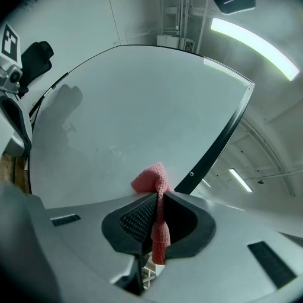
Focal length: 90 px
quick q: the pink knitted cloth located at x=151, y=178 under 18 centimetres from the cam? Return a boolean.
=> true
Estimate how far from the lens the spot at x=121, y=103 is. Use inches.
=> Roughly 7.6 inches from the viewpoint.
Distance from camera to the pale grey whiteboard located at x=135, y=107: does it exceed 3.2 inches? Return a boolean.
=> true
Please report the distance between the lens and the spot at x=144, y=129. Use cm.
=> Depth: 15.5 centimetres.
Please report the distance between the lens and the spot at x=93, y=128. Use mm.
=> I'd estimate 182 millimetres.
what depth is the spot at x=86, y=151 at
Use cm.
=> 16.3 centimetres from the camera.
